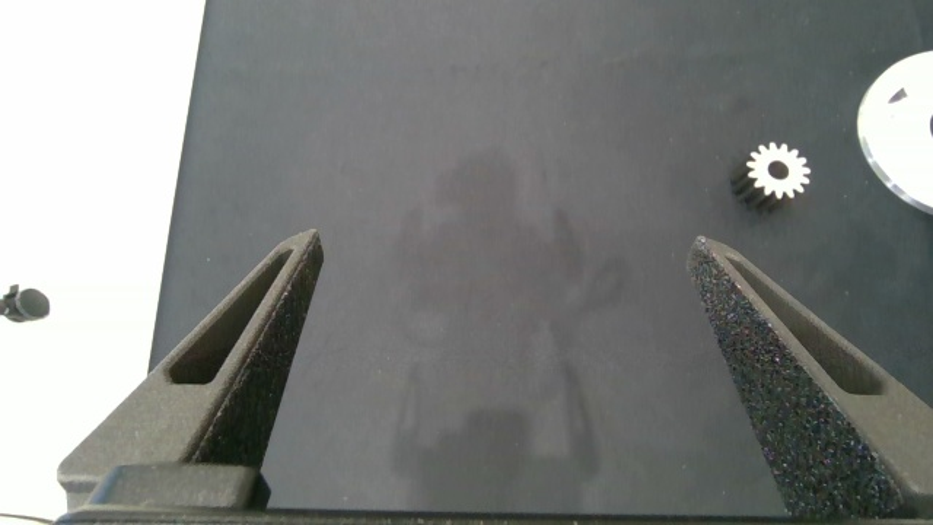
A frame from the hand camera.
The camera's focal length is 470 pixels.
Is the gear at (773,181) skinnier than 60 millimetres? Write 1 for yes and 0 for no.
1

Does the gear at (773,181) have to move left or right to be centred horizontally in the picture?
Left.

